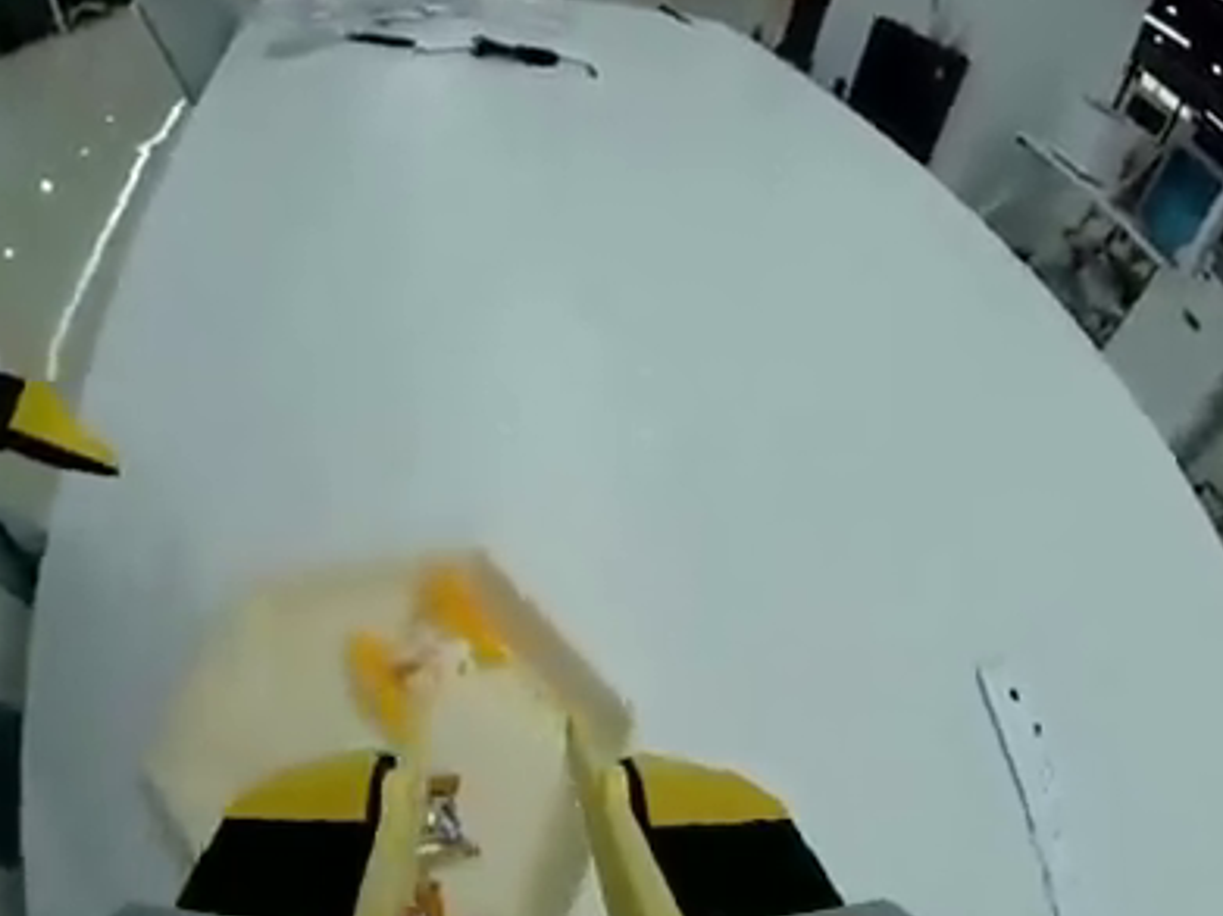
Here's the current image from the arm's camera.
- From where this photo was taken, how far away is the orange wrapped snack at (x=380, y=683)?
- 0.30m
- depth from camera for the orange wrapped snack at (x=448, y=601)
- 0.33m
